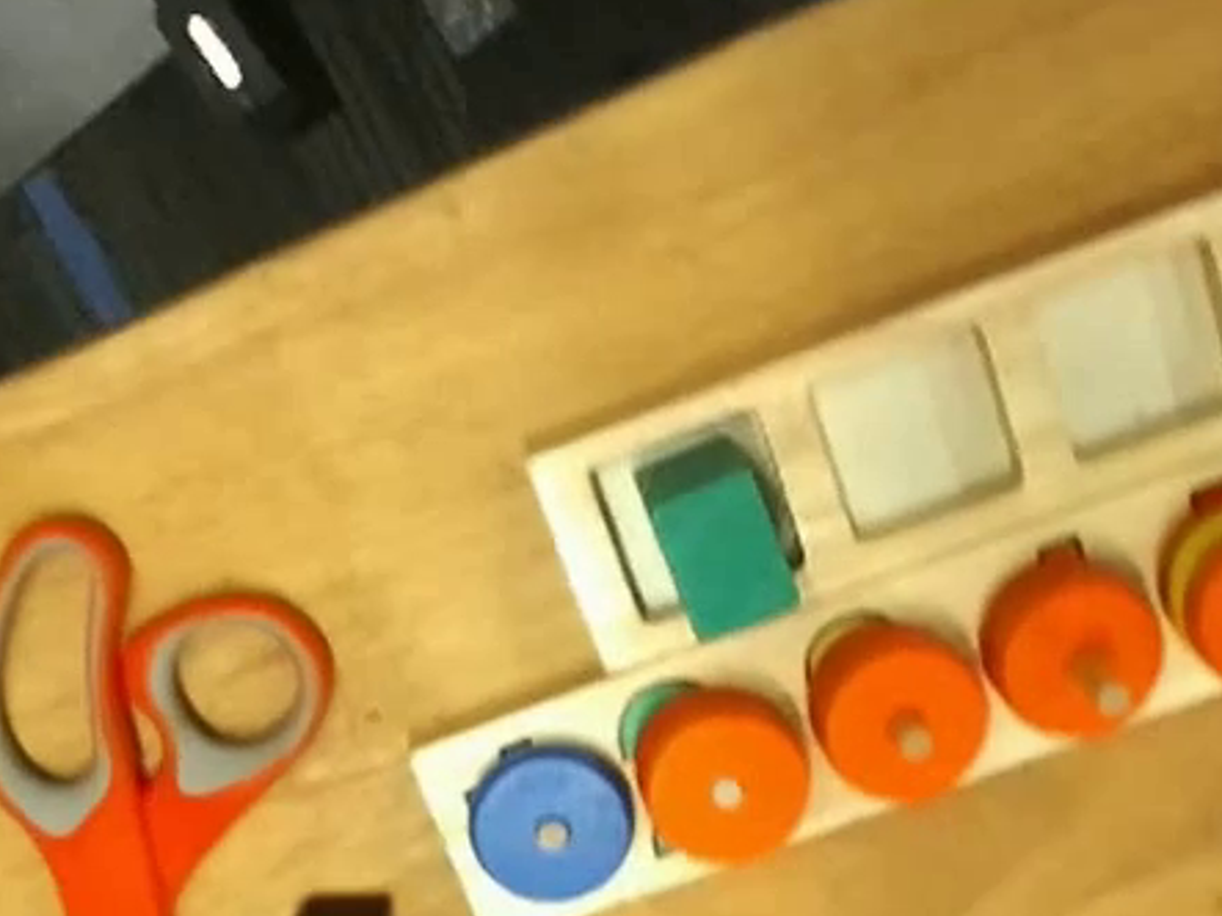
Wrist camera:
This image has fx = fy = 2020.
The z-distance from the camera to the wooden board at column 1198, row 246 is 433 mm.
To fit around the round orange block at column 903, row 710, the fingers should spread 40 mm.
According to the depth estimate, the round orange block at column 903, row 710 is 443 mm from the camera.
